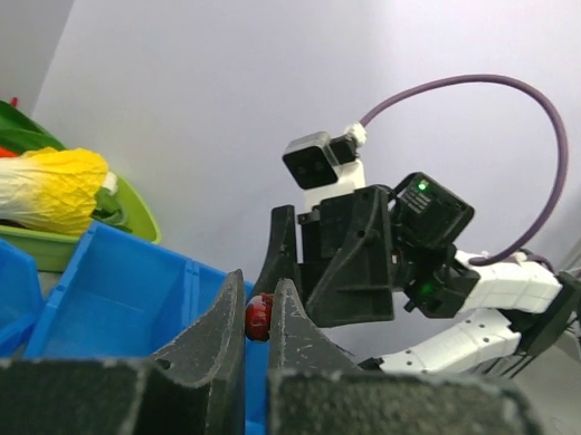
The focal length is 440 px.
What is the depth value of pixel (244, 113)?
80.6 centimeters
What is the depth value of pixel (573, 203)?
77.7 centimeters
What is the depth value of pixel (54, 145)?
71.6 centimeters
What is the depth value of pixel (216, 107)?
81.0 centimeters
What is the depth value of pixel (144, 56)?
80.4 centimeters
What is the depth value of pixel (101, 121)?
84.2 centimeters
